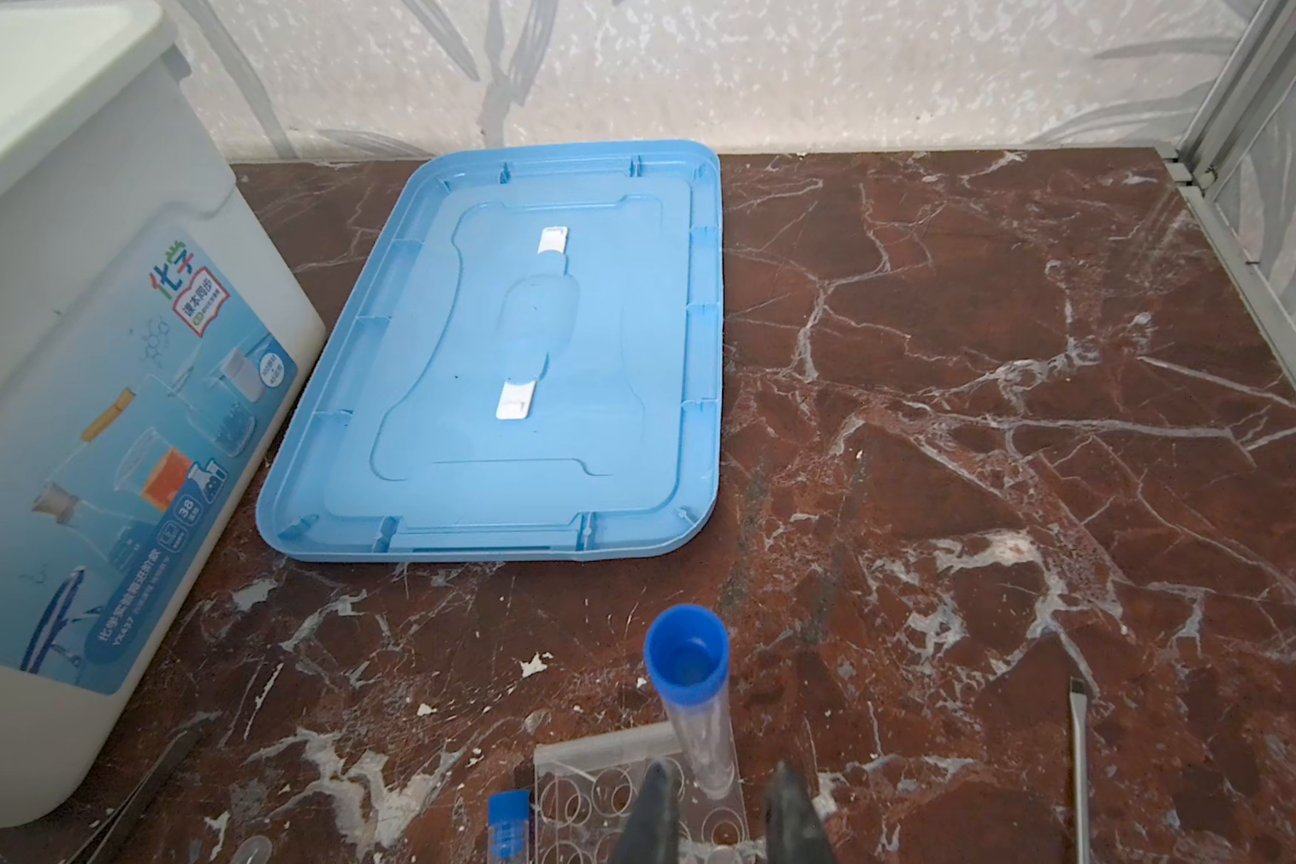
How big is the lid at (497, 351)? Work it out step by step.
Actual size ≈ 24.9 cm
Edge pixels: (322, 354), (721, 349)
Size in the image = sqrt((721 - 322)^2 + (354 - 349)^2) = 399 px
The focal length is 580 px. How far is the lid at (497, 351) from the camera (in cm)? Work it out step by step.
Depth = focal length * actual size / size in the image = 580 * 24.9 / 399 = 36.2 cm
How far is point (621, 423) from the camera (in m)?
0.33
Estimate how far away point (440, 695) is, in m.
0.27
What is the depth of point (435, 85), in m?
0.49
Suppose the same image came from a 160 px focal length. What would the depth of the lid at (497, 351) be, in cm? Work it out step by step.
Depth = focal length * actual size / size in the image = 160 * 24.9 / 399 = 10.0 cm
